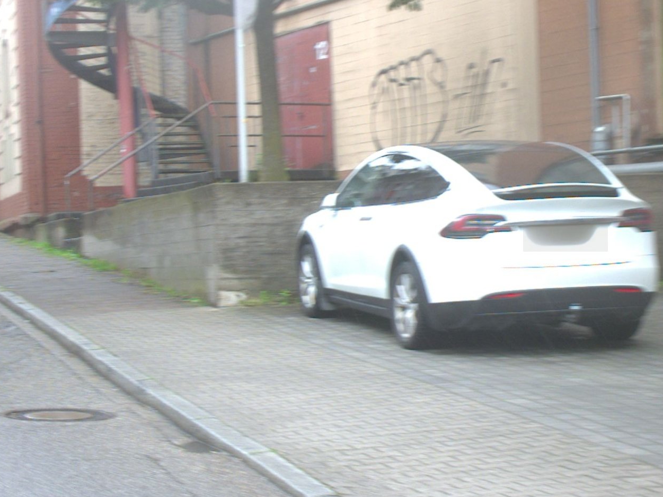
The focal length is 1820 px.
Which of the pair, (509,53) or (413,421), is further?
(509,53)

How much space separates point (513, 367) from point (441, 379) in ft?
3.20

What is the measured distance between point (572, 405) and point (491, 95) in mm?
15212

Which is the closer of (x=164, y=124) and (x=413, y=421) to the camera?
(x=413, y=421)

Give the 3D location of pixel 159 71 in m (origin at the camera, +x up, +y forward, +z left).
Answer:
(3.58, 36.77, 3.49)

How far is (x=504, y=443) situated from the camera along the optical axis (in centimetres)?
1083

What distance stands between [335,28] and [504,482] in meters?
22.5

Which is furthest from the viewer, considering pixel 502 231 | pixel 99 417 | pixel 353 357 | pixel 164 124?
pixel 164 124

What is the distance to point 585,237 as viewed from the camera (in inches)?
550

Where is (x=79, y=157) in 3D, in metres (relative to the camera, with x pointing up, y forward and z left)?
(1.82, 36.31, 5.06)

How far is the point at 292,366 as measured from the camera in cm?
1494

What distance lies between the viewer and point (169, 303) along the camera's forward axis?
21.3 meters

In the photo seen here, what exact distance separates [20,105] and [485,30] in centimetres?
1705

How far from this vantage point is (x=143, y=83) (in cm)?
3416

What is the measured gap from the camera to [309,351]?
15862 mm

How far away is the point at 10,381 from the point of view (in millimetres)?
15051

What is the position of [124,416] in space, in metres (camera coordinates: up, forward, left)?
(-1.22, 13.19, 1.51)

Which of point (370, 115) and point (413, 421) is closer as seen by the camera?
point (413, 421)

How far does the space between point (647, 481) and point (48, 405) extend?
5.69 meters

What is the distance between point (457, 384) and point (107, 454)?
11.1 ft

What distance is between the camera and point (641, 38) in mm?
23885

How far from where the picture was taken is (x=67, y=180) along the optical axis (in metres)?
36.3

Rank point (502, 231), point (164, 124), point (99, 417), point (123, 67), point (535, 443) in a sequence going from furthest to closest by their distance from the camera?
point (123, 67), point (164, 124), point (502, 231), point (99, 417), point (535, 443)
